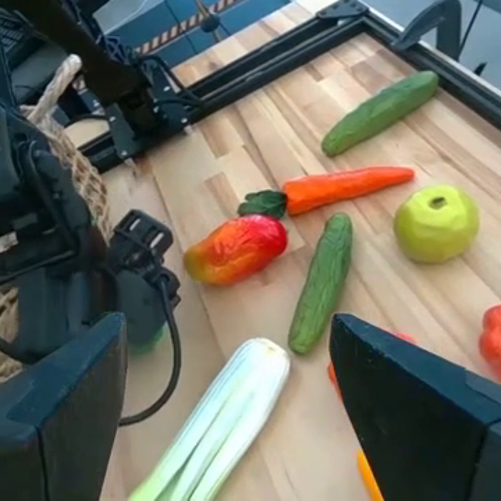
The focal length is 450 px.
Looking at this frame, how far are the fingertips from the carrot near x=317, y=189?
About 0.439 m

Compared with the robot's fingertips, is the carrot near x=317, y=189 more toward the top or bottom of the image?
Top

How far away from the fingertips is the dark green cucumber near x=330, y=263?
About 0.369 m

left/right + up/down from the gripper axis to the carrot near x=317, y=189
0.133 m right, then 0.057 m down

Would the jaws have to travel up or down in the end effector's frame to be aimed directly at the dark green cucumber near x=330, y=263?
Down

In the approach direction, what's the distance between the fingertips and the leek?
About 0.230 m

